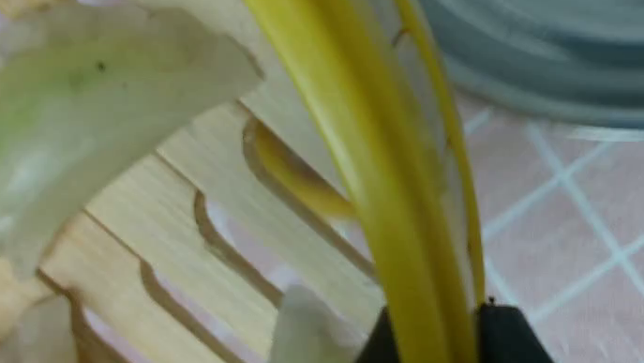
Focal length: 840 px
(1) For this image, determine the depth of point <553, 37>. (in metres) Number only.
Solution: 0.300
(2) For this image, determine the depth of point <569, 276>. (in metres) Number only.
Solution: 0.308
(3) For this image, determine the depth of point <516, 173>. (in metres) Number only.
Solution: 0.313
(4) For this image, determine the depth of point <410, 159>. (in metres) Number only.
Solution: 0.073
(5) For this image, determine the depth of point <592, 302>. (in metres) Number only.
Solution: 0.305
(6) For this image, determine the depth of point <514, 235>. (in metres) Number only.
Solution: 0.314
